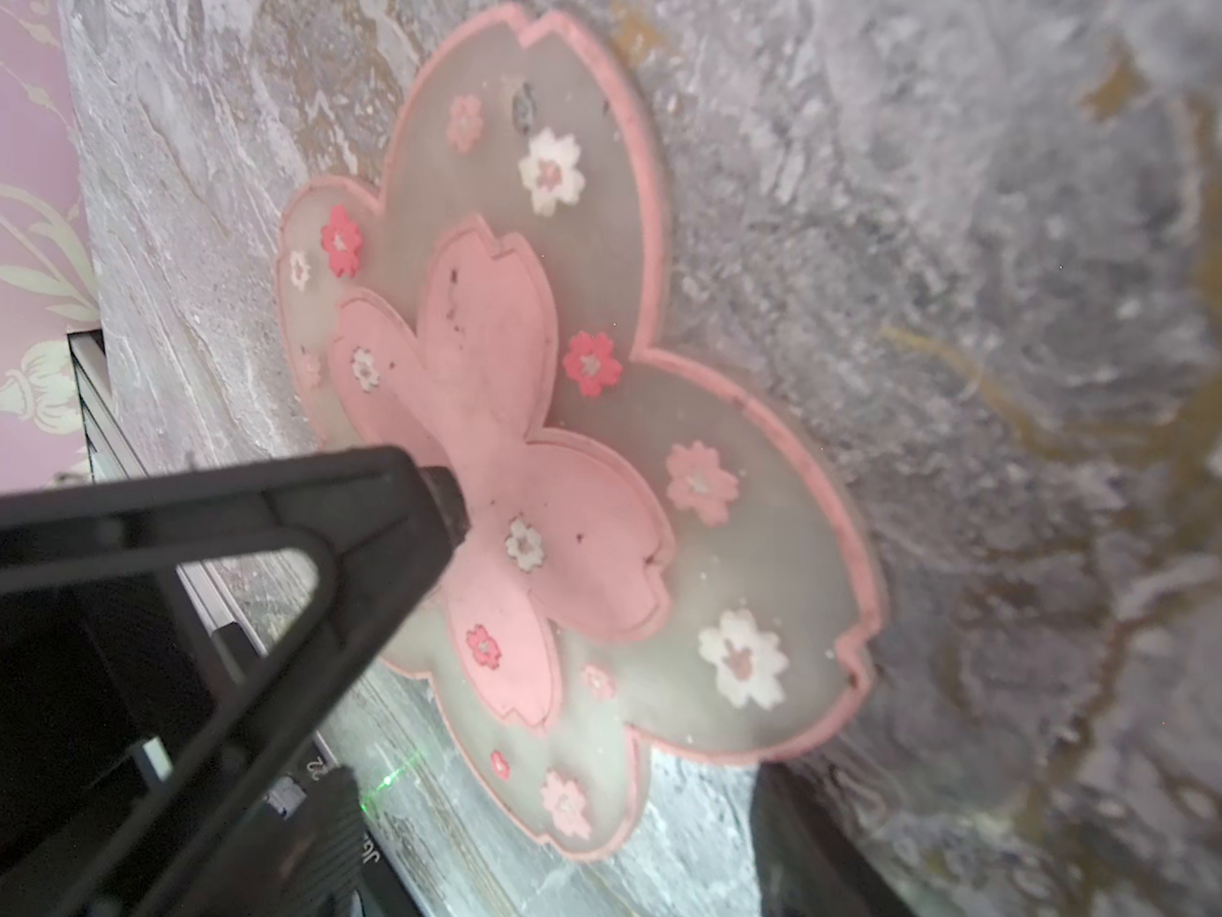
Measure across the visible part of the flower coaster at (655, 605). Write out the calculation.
True span ≈ 12.2 cm
Edges: (390, 146), (708, 761)
Span in the image = sqrt((708 - 390)^2 + (761 - 146)^2) = 692 px
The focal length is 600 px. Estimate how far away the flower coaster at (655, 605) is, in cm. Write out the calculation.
Depth = focal length * true span / span in the image = 600 * 12.2 / 692 = 10.6 cm
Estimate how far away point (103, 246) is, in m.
0.26
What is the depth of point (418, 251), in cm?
12.0
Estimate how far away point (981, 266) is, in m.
0.06
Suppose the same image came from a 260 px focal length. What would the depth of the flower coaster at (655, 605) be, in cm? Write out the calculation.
Depth = focal length * true span / span in the image = 260 * 12.2 / 692 = 4.6 cm
